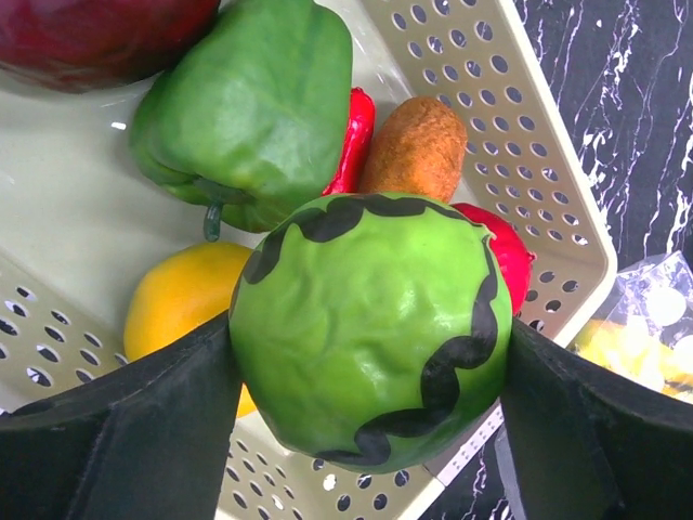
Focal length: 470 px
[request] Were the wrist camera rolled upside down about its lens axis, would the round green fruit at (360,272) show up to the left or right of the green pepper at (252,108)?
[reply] left
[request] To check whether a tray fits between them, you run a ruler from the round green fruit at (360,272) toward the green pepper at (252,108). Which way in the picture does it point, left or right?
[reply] left
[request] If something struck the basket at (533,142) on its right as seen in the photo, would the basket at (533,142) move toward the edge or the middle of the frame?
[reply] the middle
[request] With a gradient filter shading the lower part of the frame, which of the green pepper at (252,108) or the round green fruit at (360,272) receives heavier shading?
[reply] the round green fruit
